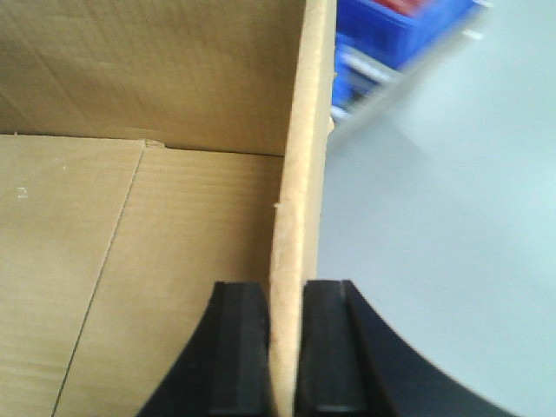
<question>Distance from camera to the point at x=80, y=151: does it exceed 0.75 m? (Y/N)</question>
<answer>N</answer>
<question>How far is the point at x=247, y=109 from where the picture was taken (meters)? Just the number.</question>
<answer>0.295</answer>
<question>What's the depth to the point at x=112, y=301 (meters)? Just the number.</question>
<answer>0.297</answer>
